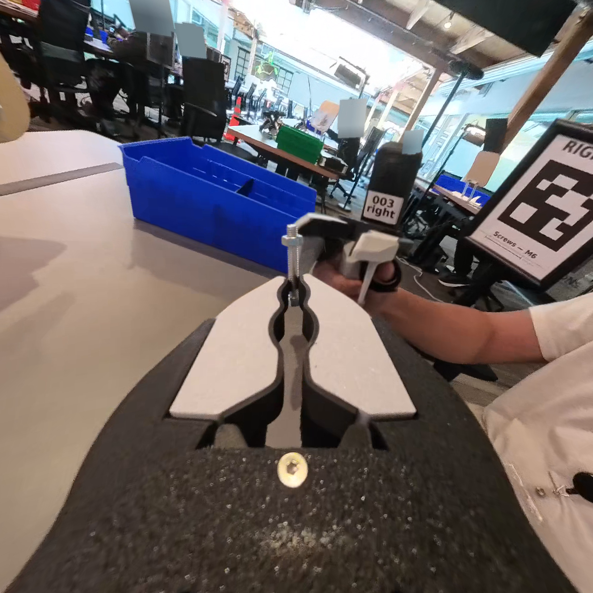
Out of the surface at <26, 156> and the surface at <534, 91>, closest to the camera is the surface at <26, 156>.
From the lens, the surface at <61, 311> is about 23.7 cm away.
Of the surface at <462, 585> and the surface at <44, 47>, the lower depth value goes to the surface at <462, 585>.
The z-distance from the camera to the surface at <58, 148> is 49.1 cm.
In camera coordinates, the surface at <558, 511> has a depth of 30.5 cm.
